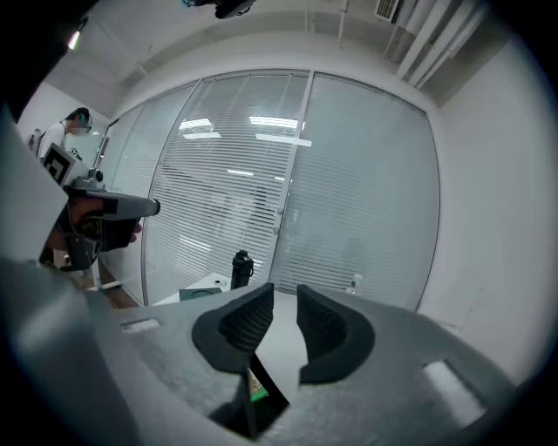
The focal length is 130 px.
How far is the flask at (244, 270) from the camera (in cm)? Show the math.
True size ≈ 8.5 cm
Endpoints: (232, 269), (253, 271)
Apparent size = sqrt((253 - 232)^2 + (271 - 269)^2) = 21 px
Depth = focal length * true size / apparent size = 130 * 8.5 / 21 = 52.6 cm
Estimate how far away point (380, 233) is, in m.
0.638
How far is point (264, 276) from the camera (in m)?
0.679
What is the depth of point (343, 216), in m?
0.669
